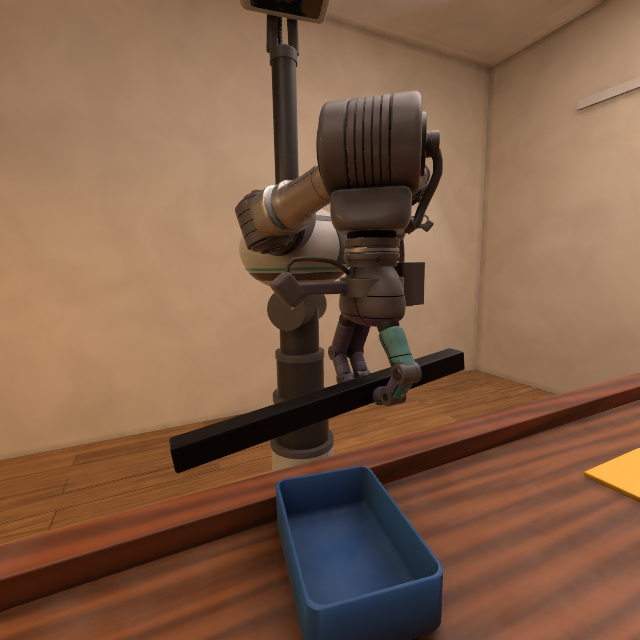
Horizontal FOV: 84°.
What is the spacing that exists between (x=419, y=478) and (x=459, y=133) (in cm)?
333.9

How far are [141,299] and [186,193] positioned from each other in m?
0.70

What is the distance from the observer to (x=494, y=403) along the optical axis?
8.574ft

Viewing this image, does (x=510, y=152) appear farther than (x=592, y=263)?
Yes

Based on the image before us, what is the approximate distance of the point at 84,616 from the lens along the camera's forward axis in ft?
0.79

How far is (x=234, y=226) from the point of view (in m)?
2.32

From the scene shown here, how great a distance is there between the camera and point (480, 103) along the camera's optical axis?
10.101 feet

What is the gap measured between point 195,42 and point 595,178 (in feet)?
8.89

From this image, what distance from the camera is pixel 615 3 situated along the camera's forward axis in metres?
2.25

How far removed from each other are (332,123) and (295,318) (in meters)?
0.56

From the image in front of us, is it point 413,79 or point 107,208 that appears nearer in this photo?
point 107,208

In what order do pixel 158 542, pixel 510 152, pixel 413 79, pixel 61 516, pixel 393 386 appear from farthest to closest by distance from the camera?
1. pixel 510 152
2. pixel 413 79
3. pixel 61 516
4. pixel 158 542
5. pixel 393 386

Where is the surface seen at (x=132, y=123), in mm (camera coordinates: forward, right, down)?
(2007, -1056, -1107)

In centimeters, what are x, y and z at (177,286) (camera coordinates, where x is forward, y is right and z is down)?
(221.5, -88.6, -20.8)

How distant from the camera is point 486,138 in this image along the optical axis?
3.16m

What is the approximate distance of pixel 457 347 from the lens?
332.6 centimetres

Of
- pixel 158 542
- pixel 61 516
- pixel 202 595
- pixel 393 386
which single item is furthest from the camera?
pixel 61 516

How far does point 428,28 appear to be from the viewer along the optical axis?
2.54 metres

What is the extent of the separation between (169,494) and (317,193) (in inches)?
64.61

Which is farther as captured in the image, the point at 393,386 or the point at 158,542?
the point at 158,542

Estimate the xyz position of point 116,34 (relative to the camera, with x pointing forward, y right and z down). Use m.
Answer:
(1.926, -1.100, -1.543)

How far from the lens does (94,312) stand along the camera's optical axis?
2042 millimetres

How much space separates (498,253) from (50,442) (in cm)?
354.0
